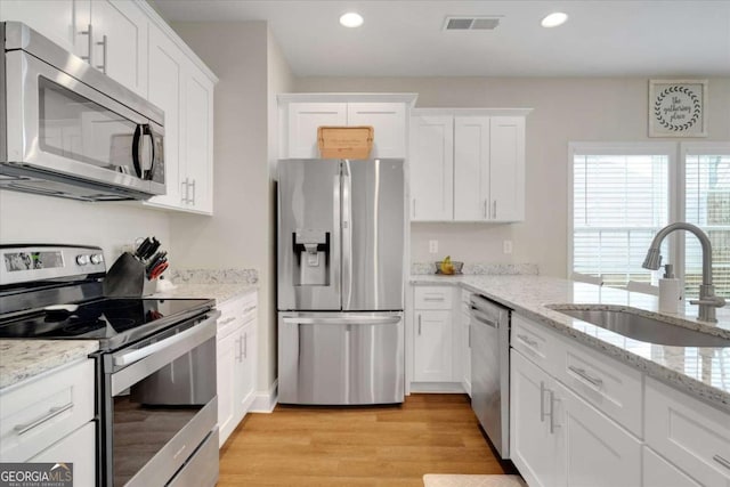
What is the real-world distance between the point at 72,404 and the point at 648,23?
3.98 m

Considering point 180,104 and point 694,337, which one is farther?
point 180,104

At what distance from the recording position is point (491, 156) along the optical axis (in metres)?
3.49

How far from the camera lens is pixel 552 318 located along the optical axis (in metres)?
1.51

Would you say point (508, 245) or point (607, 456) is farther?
point (508, 245)

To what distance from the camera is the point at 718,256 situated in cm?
385

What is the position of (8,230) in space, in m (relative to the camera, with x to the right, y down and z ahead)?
(-1.43, -0.05, 1.57)

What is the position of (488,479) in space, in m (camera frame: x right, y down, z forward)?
(0.64, 1.22, 2.03)

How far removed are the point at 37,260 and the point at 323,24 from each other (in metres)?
2.34

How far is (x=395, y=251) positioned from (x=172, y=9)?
2.26m

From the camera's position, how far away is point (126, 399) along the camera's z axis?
1.21 meters

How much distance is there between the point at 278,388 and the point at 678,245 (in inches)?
155

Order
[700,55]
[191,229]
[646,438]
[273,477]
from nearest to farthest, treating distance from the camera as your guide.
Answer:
[646,438]
[273,477]
[191,229]
[700,55]

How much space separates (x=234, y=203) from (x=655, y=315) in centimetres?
252

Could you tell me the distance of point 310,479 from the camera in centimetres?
204

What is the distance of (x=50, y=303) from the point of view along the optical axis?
5.37 ft

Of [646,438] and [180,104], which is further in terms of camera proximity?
[180,104]

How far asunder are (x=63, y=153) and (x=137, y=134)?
0.43 m

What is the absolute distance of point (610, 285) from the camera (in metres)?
3.89

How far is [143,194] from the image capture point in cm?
185

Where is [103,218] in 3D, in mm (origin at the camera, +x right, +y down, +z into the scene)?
(-1425, -137, 2133)

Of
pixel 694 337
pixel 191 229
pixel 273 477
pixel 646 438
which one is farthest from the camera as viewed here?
pixel 191 229

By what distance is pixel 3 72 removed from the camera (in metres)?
1.09
